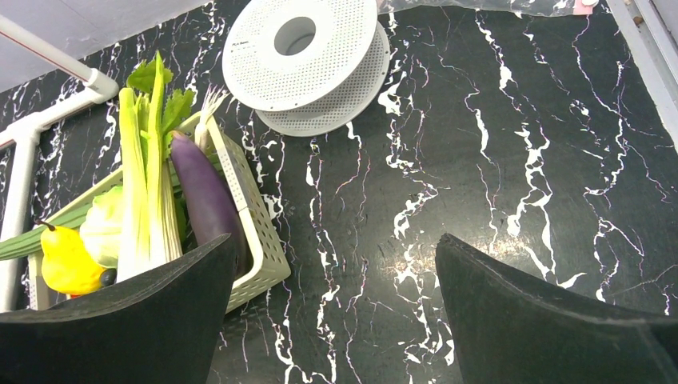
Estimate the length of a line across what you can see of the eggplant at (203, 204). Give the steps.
Actual size ≈ 4.5 cm
Endpoints: (187, 210), (232, 196)
Size in the image = √((232 − 187)² + (210 − 196)²) = 47 px
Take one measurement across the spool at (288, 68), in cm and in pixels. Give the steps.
Actual size ≈ 20.2 cm
Endpoints: (222, 68), (387, 68)
Size in the image = 387 − 222 = 165 px
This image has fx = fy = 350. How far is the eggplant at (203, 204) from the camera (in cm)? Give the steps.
Depth = focal length × actual size / size in the image = 350 × 4.5 / 47 = 33.5 cm
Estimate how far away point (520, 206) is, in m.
0.328
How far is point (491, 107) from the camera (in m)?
0.365
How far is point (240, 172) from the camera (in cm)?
37.0
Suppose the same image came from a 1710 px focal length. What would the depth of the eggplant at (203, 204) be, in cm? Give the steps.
Depth = focal length × actual size / size in the image = 1710 × 4.5 / 47 = 163.7 cm
